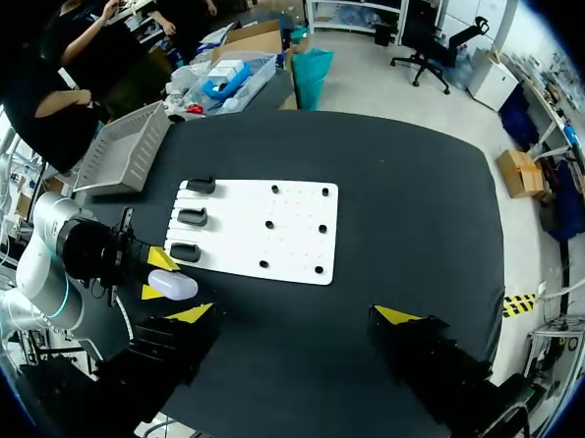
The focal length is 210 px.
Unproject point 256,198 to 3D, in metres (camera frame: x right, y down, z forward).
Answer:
(-0.060, -0.033, 0.336)

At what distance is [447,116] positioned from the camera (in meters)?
1.283

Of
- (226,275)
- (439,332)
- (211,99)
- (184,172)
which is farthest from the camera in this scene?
(211,99)

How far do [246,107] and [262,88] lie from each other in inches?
3.88

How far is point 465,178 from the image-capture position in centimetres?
31.5

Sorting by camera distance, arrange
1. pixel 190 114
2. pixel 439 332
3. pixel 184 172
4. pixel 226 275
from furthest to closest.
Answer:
pixel 190 114 > pixel 184 172 > pixel 226 275 > pixel 439 332

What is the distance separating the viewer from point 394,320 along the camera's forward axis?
70 millimetres

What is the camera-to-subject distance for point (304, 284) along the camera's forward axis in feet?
0.961

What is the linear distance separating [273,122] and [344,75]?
1.682 meters

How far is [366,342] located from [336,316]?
63 mm

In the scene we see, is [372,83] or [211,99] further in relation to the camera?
[372,83]

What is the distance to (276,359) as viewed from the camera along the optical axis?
26.0 cm

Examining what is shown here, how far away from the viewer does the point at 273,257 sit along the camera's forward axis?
0.303m

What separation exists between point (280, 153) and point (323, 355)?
0.348 metres

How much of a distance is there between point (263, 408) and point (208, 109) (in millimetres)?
857

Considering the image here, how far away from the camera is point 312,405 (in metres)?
0.227

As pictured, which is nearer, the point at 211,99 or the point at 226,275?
the point at 226,275

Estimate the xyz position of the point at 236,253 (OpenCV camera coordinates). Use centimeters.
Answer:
(-8.7, 5.4, 31.2)

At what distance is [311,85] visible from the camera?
1.142 m

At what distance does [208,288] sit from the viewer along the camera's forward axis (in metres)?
0.307

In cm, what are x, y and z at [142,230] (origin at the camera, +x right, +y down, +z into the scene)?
(-32.3, 1.9, 36.1)

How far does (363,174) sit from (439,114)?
5.647ft

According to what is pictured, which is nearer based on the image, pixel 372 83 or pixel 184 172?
pixel 184 172
